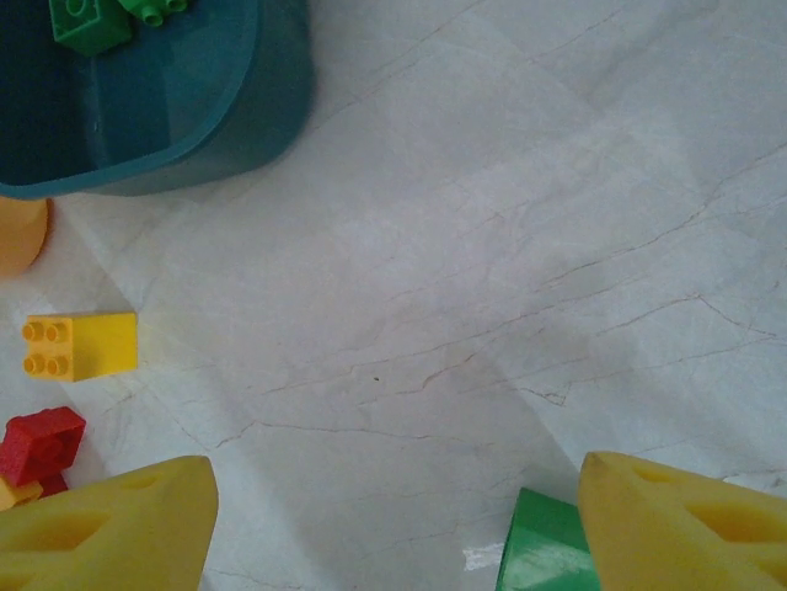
Question: Should the robot move its gripper left or right to line up with the green lego at [86, 25]? Return JSON.
Answer: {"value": "left"}

Question: Give the sideways direction in the photo in which the yellow brick at [71, 347] must be moved to align with the gripper. Return JSON.
Answer: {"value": "right"}

Question: Does forward motion of 0.1 m put the gripper's fingertips on the near side of the point level with the green lego at [86, 25]? Return JSON.
Answer: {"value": true}

Question: To reach the yellow brick at [71, 347] in this image, which way should the green lego at [86, 25] go vertically? Return JSON.
Answer: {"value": "down"}

